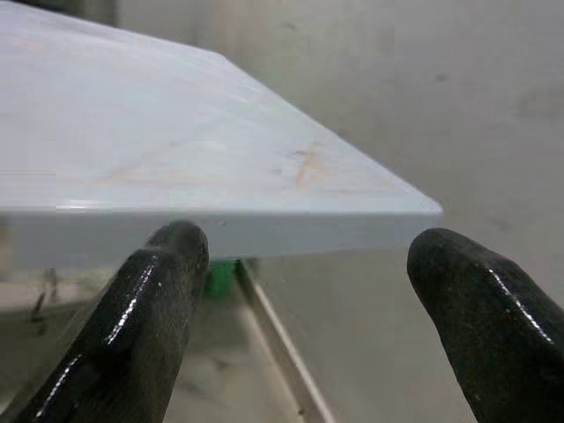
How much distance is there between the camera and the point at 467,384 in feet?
0.247

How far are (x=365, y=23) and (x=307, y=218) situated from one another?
62.9cm

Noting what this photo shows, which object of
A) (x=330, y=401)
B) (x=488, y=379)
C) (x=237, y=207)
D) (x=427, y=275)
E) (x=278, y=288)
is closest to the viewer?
(x=488, y=379)

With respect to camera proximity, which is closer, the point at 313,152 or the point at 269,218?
the point at 269,218

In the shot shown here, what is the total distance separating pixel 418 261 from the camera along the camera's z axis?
0.098 m

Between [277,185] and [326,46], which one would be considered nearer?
[277,185]

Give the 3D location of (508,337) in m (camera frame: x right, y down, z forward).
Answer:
(0.040, 0.023, 0.064)

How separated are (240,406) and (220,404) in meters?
0.046

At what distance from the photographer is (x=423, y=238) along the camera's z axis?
9.8cm

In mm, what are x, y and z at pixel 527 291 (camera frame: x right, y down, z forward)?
(45, 15, 67)

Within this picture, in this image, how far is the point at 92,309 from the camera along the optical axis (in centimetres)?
6.2

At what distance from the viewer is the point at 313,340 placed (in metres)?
0.833

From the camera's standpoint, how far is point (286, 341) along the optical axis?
2.976 ft

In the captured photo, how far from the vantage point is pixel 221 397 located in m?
0.830

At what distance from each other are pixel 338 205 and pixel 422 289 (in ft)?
0.605

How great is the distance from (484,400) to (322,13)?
87.8 cm

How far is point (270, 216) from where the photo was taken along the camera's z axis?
0.762 ft

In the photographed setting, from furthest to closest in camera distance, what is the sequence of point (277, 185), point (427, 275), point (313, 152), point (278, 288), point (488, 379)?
point (278, 288) → point (313, 152) → point (277, 185) → point (427, 275) → point (488, 379)

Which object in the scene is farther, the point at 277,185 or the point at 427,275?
the point at 277,185

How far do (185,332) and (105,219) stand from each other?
4.89 inches

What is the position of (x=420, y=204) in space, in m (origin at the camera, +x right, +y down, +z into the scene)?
(0.130, -0.004, 0.350)

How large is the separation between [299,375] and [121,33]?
0.818 metres

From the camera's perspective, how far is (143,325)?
6.1 cm
